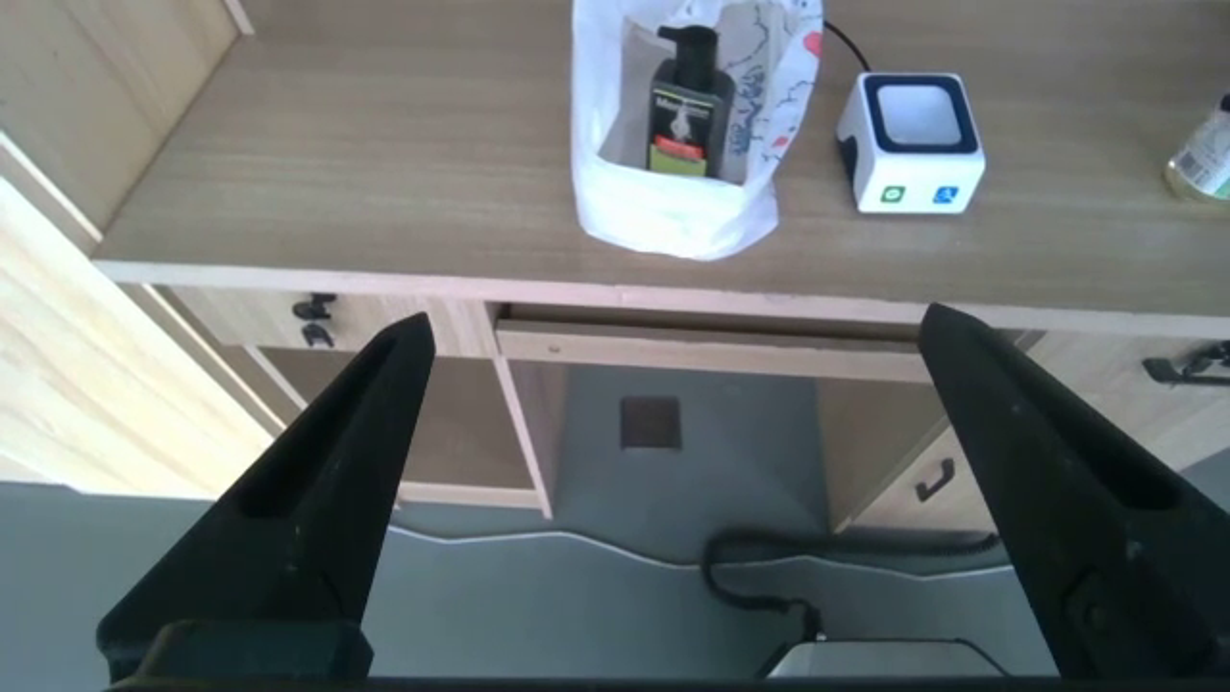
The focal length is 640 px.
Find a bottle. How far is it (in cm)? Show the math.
Pixel: (694, 87)
Edges: (650, 96), (732, 105)
Span in the image = sqrt((732 - 650)^2 + (105 - 96)^2) = 82 px
Physical span: about 6.6 cm
Distance = focal length * physical span / span in the image = 640 * 6.6 / 82 = 51.5 cm
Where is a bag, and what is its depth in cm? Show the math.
Pixel: (685, 218)
Edges: (571, 130), (796, 130)
Span in the image = 796 - 571 = 225 px
Physical span: about 17.2 cm
Distance = focal length * physical span / span in the image = 640 * 17.2 / 225 = 48.9 cm
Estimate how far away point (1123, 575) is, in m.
0.076
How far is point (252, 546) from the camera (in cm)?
7.5
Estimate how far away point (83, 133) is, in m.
0.526
